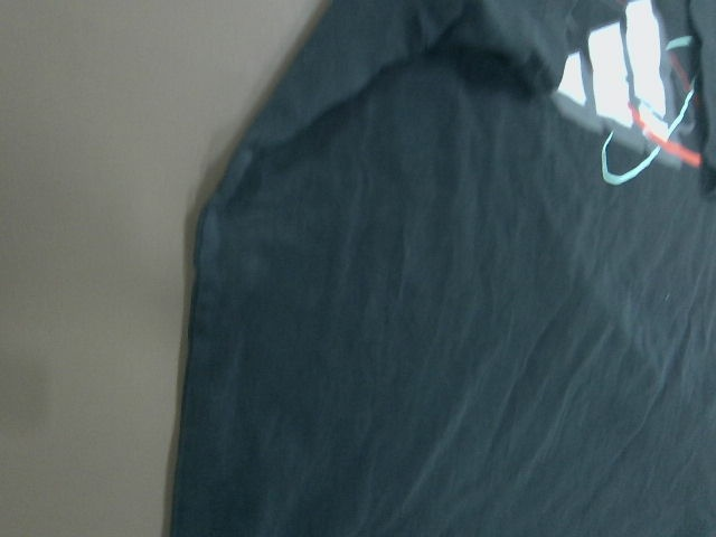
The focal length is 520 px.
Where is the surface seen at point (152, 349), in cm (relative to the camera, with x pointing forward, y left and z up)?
(20.1, 8.0, -3.0)

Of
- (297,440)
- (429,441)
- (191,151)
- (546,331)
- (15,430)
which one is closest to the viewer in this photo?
(15,430)

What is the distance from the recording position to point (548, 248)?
318mm

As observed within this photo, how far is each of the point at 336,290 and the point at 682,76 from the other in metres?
0.340

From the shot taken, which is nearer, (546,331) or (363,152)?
(363,152)

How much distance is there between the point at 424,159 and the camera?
0.262m

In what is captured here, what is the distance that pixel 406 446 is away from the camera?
26.3 cm

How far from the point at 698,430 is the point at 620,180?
222 millimetres

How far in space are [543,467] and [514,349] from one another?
7.9cm

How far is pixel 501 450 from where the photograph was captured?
0.299 meters

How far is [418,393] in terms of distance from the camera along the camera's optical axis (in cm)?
26.6

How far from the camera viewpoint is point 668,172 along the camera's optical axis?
15.24 inches

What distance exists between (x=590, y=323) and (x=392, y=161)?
0.602 ft

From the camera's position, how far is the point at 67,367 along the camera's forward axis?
187mm

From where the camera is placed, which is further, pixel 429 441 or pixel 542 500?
pixel 542 500

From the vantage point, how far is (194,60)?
0.681 ft

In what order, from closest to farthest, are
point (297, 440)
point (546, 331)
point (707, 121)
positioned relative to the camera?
1. point (297, 440)
2. point (546, 331)
3. point (707, 121)

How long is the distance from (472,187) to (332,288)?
10.0 cm

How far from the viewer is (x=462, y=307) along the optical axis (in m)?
0.281

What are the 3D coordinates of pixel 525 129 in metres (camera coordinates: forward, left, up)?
(0.300, -0.096, 0.082)

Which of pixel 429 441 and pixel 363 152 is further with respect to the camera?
pixel 429 441

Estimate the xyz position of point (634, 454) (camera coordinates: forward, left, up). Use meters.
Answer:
(0.371, -0.197, -0.131)

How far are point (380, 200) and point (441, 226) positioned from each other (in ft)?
0.132
